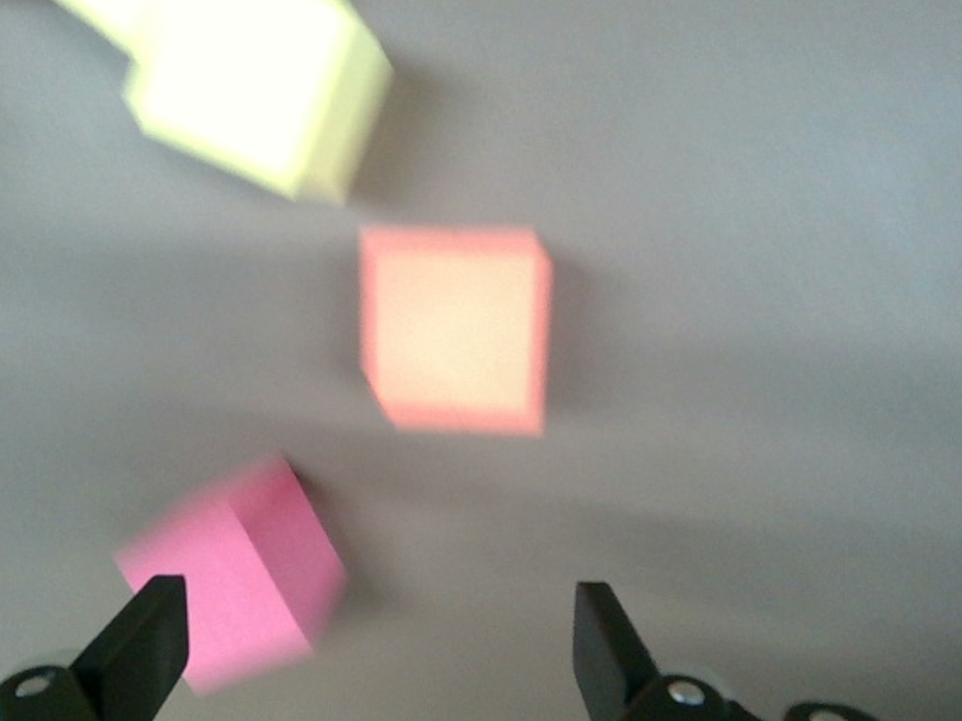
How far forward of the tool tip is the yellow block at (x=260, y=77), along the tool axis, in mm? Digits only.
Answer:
62
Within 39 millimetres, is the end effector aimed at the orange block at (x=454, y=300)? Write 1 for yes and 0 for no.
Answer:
0
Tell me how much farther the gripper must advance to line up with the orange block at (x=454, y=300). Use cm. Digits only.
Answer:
6.5
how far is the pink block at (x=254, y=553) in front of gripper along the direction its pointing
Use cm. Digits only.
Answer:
8.9
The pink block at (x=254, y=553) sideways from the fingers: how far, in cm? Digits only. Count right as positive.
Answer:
-5.5
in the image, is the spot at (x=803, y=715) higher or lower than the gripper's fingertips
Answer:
lower
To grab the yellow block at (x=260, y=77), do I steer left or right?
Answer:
left
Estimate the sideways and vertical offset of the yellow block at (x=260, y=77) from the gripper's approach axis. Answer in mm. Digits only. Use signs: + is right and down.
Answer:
(-43, -151)
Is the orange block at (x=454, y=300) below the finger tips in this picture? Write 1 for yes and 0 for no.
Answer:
0
